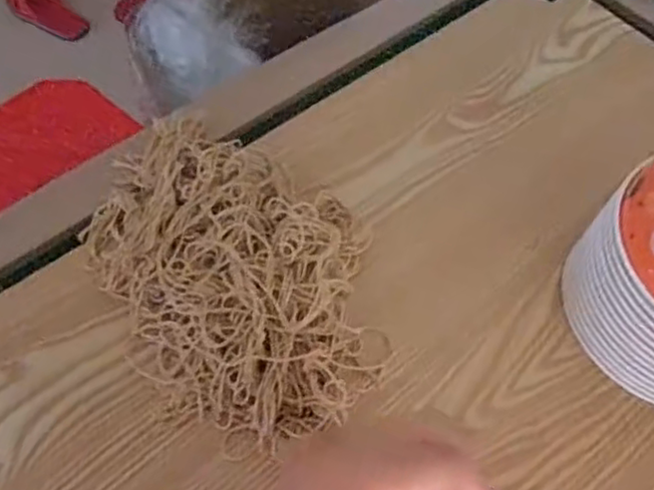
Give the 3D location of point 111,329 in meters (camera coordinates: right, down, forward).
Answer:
(-0.151, 0.059, 0.470)

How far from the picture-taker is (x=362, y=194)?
545 millimetres

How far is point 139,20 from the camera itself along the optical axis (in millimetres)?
881

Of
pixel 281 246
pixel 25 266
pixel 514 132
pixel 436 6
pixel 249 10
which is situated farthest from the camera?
pixel 249 10

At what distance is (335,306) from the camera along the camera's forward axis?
455 millimetres

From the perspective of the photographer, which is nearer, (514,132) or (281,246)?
(281,246)

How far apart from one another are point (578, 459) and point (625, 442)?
3.7cm

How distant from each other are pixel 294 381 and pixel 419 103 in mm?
293

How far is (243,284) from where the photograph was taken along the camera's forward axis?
1.451ft

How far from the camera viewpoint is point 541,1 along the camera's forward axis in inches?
26.72

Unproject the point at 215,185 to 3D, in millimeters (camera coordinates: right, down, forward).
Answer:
(-83, -44, 497)

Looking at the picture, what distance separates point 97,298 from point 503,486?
0.308 meters

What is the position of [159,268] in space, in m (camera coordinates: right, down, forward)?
(-0.116, 0.016, 0.464)

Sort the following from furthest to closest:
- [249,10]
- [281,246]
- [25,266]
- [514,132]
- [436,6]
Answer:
[249,10] > [436,6] > [514,132] > [25,266] > [281,246]

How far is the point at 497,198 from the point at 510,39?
0.612 ft

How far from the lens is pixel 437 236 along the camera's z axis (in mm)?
543

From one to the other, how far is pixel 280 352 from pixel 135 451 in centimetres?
11.4

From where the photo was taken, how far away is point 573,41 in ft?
2.176

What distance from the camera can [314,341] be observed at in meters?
0.446

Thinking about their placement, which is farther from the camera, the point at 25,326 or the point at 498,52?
the point at 498,52

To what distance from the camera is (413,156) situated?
0.579 meters

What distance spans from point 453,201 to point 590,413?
0.194 meters

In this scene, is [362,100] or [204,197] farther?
[362,100]
